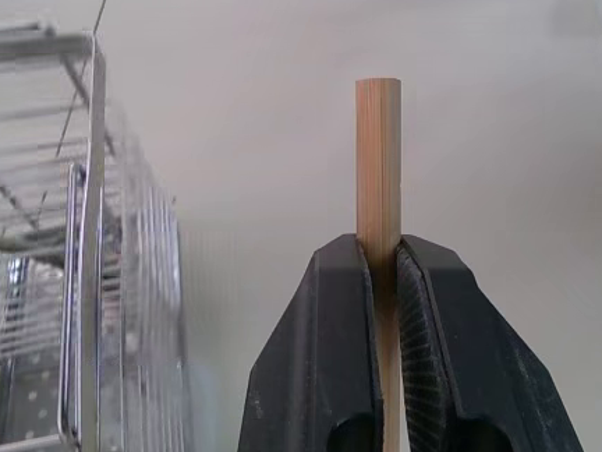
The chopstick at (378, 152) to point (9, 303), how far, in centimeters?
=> That's roughly 22.3cm.
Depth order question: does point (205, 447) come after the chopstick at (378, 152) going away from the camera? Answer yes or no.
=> yes
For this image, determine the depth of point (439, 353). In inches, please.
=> About 2.6in from the camera.
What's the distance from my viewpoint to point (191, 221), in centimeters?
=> Depth: 29.9cm.
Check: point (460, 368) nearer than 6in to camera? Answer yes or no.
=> yes
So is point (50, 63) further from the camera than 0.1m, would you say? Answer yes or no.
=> yes
